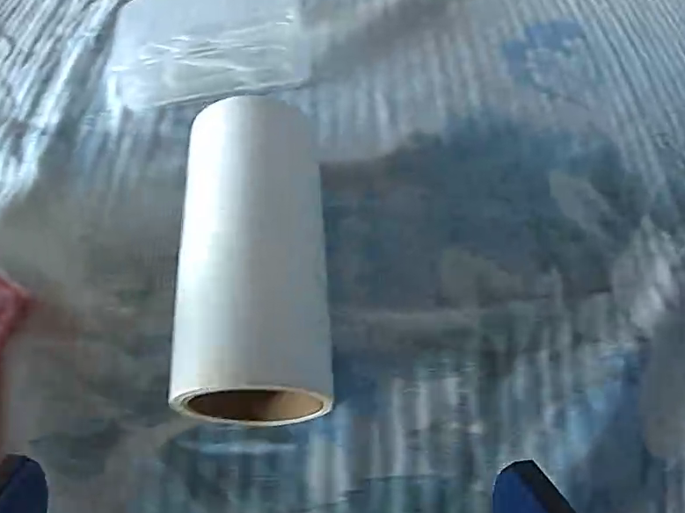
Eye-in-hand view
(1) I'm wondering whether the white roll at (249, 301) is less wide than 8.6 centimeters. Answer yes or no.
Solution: Yes.
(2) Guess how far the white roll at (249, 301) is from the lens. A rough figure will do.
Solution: Somewhere near 14 centimeters.
